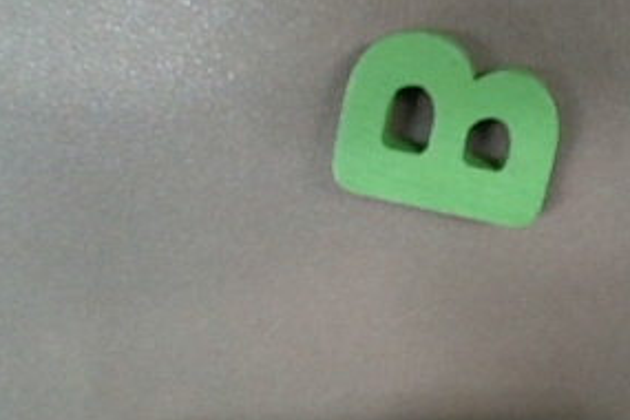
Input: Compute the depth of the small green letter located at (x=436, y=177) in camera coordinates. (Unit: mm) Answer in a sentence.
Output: The estimated depth of the small green letter located at (x=436, y=177) from the camera is 124 millimeters.
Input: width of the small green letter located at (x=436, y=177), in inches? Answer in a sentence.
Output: The width of the small green letter located at (x=436, y=177) is 1.2 inches.
